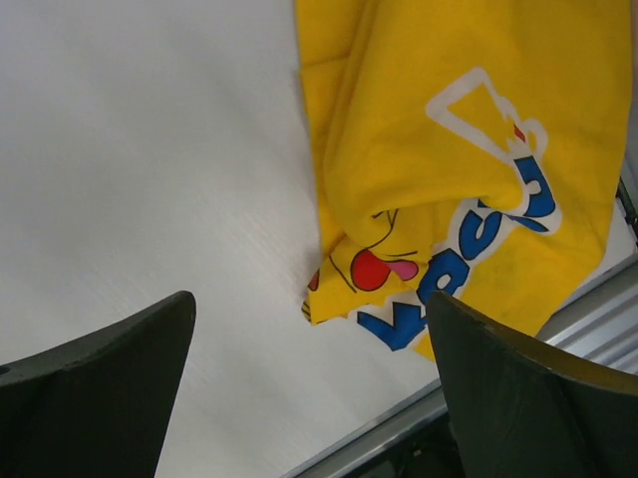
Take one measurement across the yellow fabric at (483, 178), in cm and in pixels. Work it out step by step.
Real span ≈ 23.5 cm
Edge pixels: (316, 178), (617, 178)
Span in the image = 617 - 316 = 301 px
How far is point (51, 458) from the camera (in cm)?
6.9
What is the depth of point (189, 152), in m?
0.270
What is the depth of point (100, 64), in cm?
24.7
